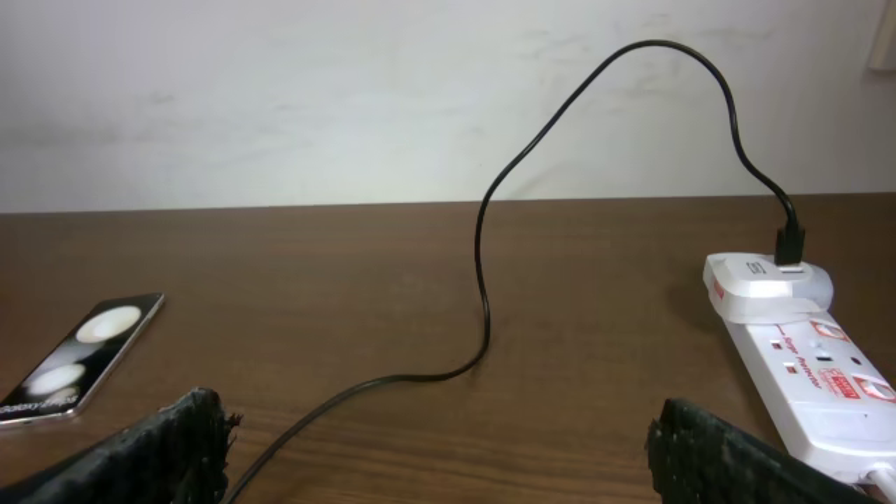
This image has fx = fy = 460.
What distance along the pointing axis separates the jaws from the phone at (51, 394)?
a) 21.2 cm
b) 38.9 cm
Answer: a
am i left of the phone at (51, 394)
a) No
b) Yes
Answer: a
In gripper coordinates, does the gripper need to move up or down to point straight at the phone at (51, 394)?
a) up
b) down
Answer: b
